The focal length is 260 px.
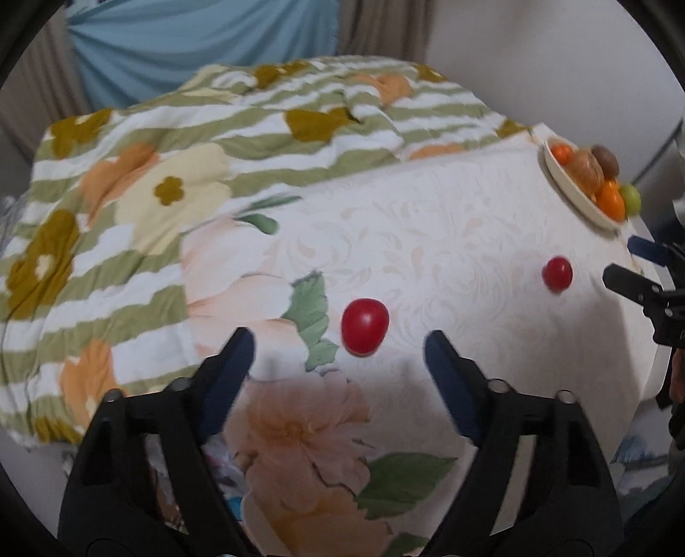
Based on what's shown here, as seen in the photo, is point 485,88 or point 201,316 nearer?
point 201,316

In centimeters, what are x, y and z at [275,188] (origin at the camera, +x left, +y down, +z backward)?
(12.1, -13.7, -46.8)

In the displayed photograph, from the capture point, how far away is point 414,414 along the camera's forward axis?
0.480 ft

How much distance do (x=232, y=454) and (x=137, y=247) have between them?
45.8 cm

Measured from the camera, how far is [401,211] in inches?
9.07

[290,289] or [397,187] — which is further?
[397,187]

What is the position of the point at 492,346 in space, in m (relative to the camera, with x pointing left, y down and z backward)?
(-0.116, 0.064, -0.170)

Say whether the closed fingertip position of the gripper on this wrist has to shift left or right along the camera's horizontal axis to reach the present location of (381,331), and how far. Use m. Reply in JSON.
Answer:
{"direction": "right", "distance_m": 0.025}

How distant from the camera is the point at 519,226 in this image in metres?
0.233

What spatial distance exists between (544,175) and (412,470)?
15.99 inches

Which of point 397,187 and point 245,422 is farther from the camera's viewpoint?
point 397,187

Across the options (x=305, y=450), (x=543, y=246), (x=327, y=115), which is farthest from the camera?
(x=327, y=115)

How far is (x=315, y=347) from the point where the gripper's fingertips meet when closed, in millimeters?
46

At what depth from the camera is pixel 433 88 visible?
783mm

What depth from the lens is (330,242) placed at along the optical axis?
0.210 meters

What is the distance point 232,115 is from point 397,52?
1.120m

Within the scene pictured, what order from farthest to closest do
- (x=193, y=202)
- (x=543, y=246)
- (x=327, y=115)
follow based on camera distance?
(x=327, y=115), (x=193, y=202), (x=543, y=246)

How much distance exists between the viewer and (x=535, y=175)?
0.942 feet

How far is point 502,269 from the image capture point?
205 millimetres

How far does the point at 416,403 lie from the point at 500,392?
0.101 metres

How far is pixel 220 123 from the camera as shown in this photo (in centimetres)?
56.9

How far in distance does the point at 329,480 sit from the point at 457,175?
0.304 m

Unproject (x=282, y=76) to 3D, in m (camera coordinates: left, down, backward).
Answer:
(0.214, -0.681, -0.777)

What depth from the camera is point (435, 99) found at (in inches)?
29.07

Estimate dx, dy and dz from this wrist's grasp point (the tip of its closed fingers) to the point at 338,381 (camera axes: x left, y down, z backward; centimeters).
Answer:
(0.1, 4.1, -2.7)

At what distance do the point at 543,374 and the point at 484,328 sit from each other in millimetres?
75

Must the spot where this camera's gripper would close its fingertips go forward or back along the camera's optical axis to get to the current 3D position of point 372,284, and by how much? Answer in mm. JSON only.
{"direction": "forward", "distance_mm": 62}
